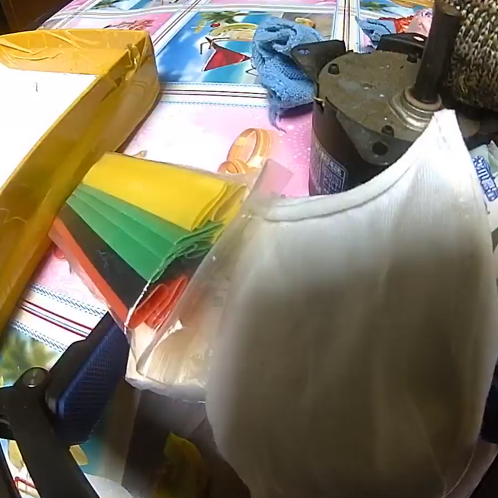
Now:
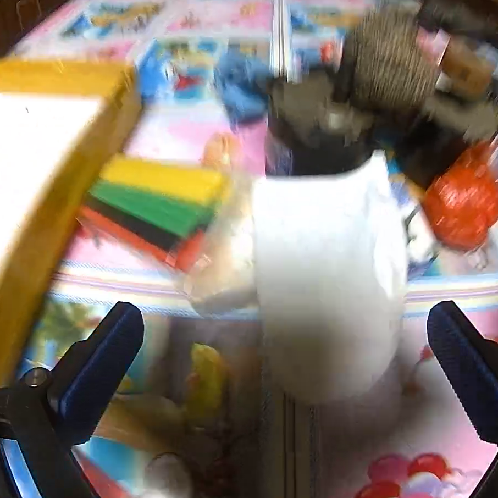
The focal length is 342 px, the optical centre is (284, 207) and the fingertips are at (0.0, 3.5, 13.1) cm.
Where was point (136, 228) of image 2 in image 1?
[98, 260]
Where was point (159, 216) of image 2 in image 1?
[127, 244]
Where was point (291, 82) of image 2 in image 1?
[353, 55]
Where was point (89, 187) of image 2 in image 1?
[72, 189]
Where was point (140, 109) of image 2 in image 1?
[159, 91]
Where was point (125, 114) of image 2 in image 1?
[133, 95]
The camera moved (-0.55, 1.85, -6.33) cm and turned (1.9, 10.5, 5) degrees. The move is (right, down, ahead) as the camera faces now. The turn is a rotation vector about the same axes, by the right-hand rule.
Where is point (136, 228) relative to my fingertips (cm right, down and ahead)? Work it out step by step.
Match in image 1: (98, 260)
Lens distortion: large, but it has little effect on this depth
Without the rotation = (98, 260) rotated by (-1.9, -10.5, -5) degrees = (12, 301)
Disparity in x = 12 − 136 = -124 px
Pixels from centre = 12 − 284 = -272 px
Depth = (focal length × move right − pixels from centre × move ahead) ÷ disparity = (342 × (-0.55) − (-272) × (-6.33)) ÷ (-124) = (-188.1 − 1721.76) ÷ (-124) = -1909.86 ÷ (-124) = 15.4 cm
Right of the camera ≈ -7.2 cm
Down from the camera ≈ 1.0 cm
Offset = (right, down, depth) − fingertips = (-7.2, 1.0, 15.4) − (0.0, 3.5, 13.1) = (-7.2, -2.5, 2.3) cm
Between the fingers? no
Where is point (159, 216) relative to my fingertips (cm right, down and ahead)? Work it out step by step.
Match in image 1: (127, 244)
Lens distortion: large, but it has little effect on this depth
Without the rotation = (127, 244) rotated by (-1.9, -10.5, -5) degrees = (47, 278)
Disparity in x = 47 − 159 = -112 px
Pixels from centre = 47 − 284 = -237 px
Depth = (focal length × move right − pixels from centre × move ahead) ÷ disparity = (342 × (-0.55) − (-237) × (-6.33)) ÷ (-112) = (-188.1 − 1500.21) ÷ (-112) = -1688.31 ÷ (-112) = 15.1 cm
Right of the camera ≈ -5.8 cm
Down from the camera ≈ 0.4 cm
Offset = (right, down, depth) − fingertips = (-5.8, 0.4, 15.1) − (0.0, 3.5, 13.1) = (-5.8, -3.1, 2.0) cm
Between the fingers? no
